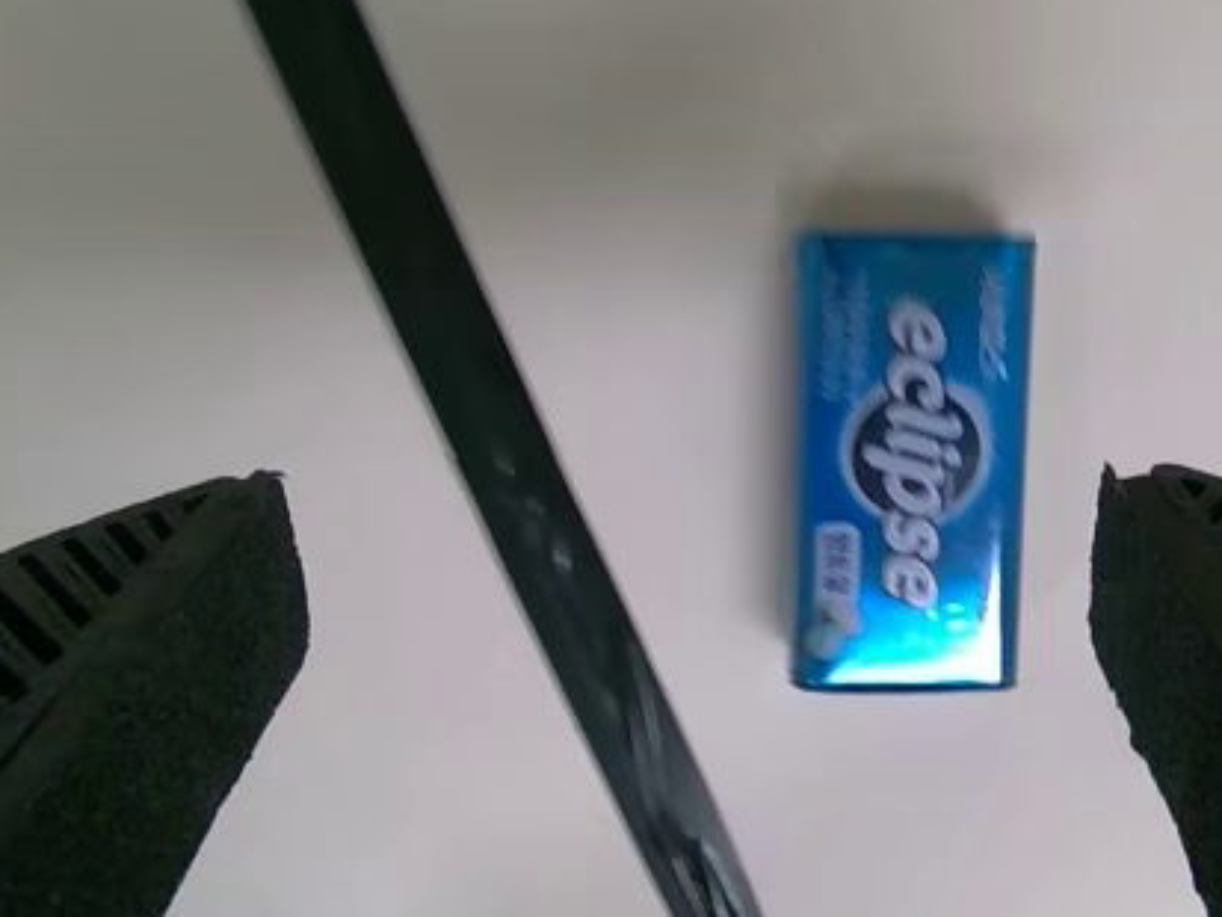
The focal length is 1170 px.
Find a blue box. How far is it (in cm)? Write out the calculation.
Position in the image: (915, 320)
Opposite edges: (911, 688), (917, 236)
Span in the image = √((917 − 911)² + (688 − 236)²) = 452 px
Physical span ≈ 7.5 cm
Depth = focal length × physical span ÷ span in the image = 1170 × 7.5 ÷ 452 = 19.4 cm
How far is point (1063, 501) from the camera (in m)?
0.217
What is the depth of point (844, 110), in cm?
20.4
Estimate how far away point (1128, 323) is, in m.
0.212
